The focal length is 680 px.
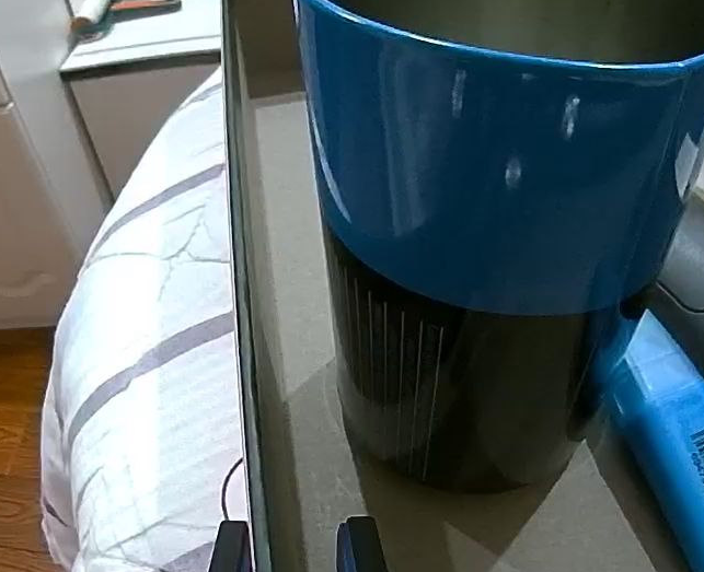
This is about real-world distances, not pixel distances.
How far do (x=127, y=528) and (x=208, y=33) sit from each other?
85.7 cm

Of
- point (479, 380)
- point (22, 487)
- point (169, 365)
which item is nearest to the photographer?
point (479, 380)

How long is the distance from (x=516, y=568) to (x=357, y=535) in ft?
0.163

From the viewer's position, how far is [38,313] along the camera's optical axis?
1047 millimetres

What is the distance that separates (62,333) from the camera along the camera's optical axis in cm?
21.2

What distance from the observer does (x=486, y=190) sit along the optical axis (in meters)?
0.085

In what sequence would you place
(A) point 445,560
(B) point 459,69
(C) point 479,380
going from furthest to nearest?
(A) point 445,560, (C) point 479,380, (B) point 459,69

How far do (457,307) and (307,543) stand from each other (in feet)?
0.247

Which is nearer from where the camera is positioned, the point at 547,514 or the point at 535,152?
the point at 535,152

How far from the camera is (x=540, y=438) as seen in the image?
13.2 centimetres

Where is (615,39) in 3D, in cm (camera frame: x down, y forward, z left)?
(-4.7, 11.6, -5.0)

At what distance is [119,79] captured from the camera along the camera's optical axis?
0.891 m

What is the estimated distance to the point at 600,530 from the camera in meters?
0.143

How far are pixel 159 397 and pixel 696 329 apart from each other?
0.141m

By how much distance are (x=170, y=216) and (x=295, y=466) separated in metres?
0.103

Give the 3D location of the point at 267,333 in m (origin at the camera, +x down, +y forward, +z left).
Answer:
(0.013, 0.185, 0.023)

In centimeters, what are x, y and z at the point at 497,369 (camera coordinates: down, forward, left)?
(1.4, 11.2, -2.5)

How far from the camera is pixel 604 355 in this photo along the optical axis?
116mm

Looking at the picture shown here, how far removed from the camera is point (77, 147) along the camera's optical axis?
36.95 inches

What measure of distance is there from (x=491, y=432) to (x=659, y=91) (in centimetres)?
7.7

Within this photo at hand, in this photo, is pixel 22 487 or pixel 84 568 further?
pixel 22 487

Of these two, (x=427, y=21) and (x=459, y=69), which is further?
(x=427, y=21)

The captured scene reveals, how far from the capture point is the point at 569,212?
0.085m
